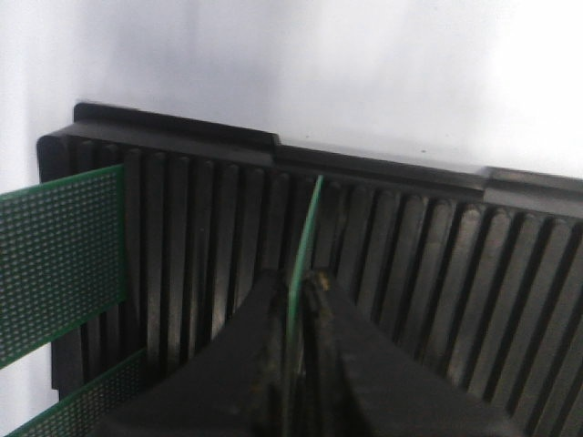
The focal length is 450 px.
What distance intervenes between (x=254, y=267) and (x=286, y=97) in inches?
2.75

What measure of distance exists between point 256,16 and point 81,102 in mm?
86

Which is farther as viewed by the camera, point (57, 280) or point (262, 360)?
point (57, 280)

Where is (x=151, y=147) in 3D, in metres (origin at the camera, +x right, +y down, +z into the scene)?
(-0.051, -0.019, 0.163)

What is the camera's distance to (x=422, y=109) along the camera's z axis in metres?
0.176

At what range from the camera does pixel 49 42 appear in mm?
195

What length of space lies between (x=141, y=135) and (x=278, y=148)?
0.176 ft

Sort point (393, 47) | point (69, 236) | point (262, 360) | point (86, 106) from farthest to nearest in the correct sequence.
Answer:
point (86, 106)
point (393, 47)
point (69, 236)
point (262, 360)

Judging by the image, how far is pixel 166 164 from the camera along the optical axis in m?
0.163

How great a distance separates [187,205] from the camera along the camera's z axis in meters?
0.164

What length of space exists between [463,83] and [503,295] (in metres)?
0.079

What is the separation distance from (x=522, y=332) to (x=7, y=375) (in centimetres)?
25.1

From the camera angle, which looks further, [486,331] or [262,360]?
[486,331]

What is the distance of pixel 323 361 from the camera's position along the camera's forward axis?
0.078m

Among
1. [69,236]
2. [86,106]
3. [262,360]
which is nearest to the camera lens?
[262,360]

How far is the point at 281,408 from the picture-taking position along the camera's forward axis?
7.5 cm

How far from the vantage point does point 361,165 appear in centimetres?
16.6

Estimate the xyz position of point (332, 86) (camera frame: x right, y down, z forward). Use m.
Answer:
(0.016, -0.045, 0.179)

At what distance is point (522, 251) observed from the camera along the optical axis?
5.88 inches

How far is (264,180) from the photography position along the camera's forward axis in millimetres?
159

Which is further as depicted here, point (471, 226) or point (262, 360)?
point (471, 226)

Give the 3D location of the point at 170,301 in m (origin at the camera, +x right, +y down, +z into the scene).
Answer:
(-0.048, 0.041, 0.178)

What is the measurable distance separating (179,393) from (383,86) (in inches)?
5.71
